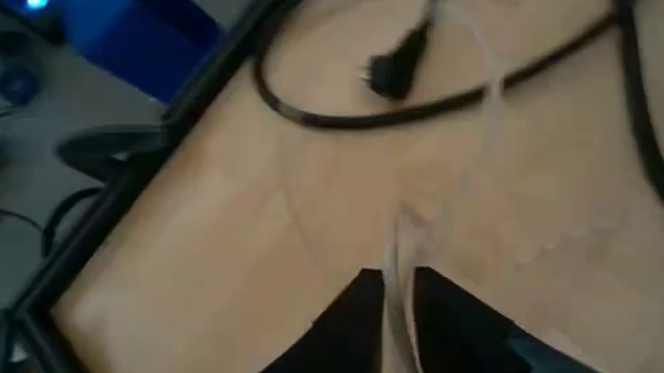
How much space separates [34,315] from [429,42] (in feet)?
1.272

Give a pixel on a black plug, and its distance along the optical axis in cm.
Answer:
(393, 70), 31.8 cm

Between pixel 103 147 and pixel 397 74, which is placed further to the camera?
pixel 103 147

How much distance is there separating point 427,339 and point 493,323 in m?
0.019

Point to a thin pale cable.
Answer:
[493, 85]

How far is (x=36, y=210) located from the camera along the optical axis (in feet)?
6.033

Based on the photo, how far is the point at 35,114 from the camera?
6.731 feet

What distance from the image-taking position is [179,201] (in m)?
0.373

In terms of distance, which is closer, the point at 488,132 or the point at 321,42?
the point at 488,132

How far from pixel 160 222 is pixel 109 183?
0.214 ft

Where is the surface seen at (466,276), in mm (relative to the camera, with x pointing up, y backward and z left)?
(-56, -274, -84)

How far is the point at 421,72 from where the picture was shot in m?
0.335

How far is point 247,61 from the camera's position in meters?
0.399

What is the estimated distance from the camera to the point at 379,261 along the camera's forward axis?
299 millimetres

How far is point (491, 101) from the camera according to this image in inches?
12.11

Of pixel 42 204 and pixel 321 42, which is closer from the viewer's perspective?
pixel 321 42

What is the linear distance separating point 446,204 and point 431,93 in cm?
8.5

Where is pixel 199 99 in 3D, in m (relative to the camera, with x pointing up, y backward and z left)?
(0.074, -0.392, 0.112)

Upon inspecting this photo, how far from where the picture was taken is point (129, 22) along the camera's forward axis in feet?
3.839
